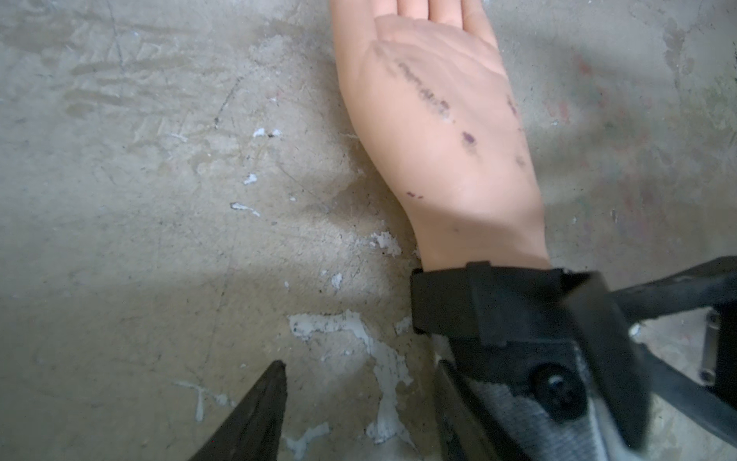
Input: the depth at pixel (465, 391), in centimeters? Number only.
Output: 7.8
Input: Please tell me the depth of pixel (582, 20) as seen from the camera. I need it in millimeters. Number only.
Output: 205
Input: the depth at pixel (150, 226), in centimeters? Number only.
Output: 9.6
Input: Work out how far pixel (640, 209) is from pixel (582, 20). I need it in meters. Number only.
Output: 0.142
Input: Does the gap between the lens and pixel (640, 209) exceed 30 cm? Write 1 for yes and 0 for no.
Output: 0
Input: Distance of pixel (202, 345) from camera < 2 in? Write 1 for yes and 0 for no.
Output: 0
